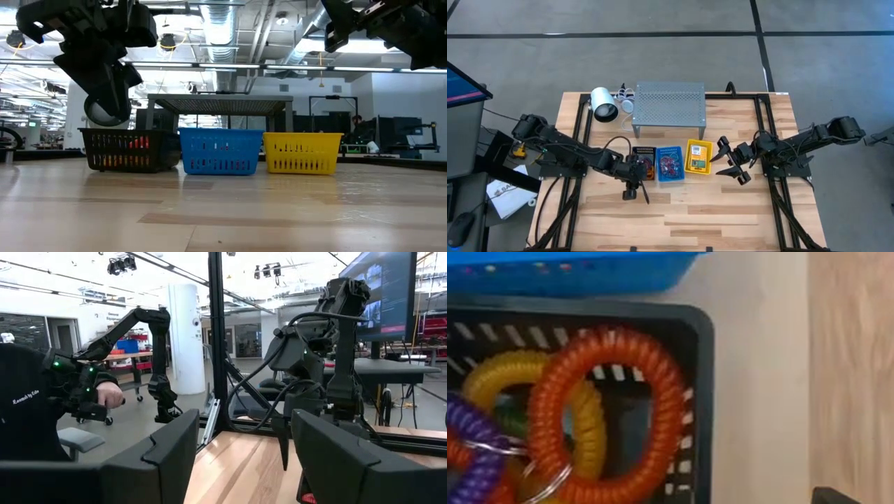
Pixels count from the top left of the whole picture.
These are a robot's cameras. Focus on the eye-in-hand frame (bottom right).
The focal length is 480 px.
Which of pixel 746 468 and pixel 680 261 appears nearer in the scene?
pixel 680 261

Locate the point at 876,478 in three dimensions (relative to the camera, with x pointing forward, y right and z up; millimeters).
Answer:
(174, 80, -39)

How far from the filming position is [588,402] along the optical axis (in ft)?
0.499

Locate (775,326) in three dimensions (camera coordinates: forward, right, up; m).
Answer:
(0.187, 0.042, 0.020)

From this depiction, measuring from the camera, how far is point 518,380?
0.499ft

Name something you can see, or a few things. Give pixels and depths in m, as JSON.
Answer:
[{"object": "black basket", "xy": [480, 472], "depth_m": 0.141}]

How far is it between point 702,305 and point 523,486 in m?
0.094

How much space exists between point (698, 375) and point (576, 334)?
38mm

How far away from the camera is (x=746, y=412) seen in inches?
7.09

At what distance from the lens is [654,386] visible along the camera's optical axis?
0.455 feet

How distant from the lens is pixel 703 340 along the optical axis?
130 mm

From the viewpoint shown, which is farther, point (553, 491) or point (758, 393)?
point (758, 393)

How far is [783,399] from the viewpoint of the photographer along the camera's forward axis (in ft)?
0.594

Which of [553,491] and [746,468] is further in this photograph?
[746,468]

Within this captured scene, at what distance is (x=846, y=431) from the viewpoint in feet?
0.584

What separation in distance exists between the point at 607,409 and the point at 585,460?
0.102 feet

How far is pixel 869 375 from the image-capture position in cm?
18.3

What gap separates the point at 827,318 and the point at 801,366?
0.91 inches
